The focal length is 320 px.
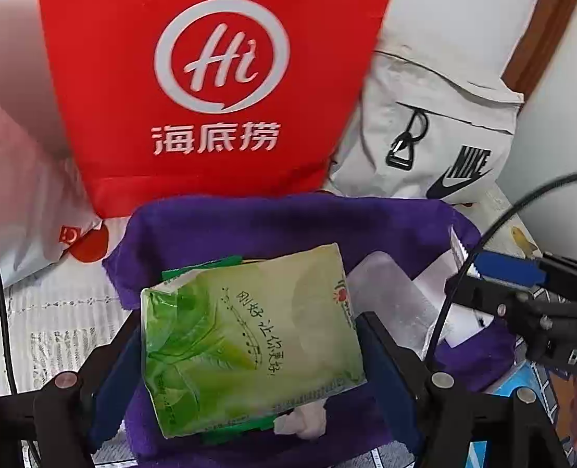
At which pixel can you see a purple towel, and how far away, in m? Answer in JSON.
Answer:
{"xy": [285, 224], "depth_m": 0.290}

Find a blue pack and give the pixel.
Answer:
[526, 377]

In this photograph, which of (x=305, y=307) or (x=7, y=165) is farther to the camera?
(x=7, y=165)

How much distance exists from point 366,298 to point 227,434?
6.21 inches

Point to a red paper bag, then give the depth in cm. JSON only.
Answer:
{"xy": [217, 42], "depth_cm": 16.5}

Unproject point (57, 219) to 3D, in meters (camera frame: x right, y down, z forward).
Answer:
(-0.193, -0.012, 0.219)

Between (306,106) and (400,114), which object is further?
(400,114)

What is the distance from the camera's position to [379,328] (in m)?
0.102

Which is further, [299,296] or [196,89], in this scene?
[196,89]

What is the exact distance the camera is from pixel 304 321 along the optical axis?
3.79 inches

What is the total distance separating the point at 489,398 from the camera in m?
0.067

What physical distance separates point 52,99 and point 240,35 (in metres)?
0.239

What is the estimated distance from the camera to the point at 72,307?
0.210 metres

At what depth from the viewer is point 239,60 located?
18.0 centimetres

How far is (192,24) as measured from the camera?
0.493 ft

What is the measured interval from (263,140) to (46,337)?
0.235 m

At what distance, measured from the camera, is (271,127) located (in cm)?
23.5

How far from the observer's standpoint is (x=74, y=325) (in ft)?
0.665

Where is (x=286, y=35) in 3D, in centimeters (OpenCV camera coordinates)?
(0.2, -12.6, 17.5)

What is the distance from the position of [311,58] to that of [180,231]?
0.169m

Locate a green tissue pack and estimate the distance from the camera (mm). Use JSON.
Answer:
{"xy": [252, 338], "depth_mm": 91}
